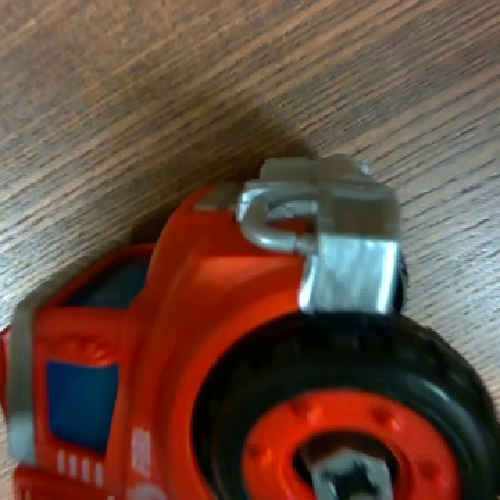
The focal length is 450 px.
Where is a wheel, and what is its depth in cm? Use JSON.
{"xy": [359, 377], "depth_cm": 4.5}
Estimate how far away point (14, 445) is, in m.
0.07
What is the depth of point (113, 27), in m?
0.09
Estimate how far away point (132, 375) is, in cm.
6.0
